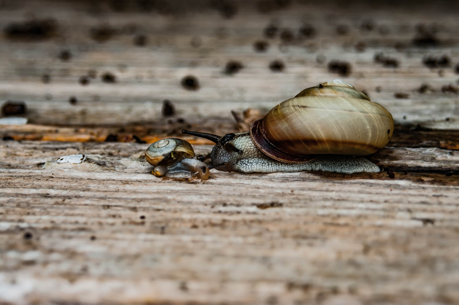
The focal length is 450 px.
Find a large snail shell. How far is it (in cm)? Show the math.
Location: (323, 125)
Edge pixels: (250, 133), (390, 115)
Apparent span = √((390 − 250)² + (133 − 115)²) = 141 px
Real span ≈ 2.2 cm
Distance = focal length × real span / apparent span = 450 × 2.2 / 141 = 7.0 cm
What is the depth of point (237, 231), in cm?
5.9
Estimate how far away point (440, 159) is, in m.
0.075
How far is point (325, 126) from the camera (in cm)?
6.8
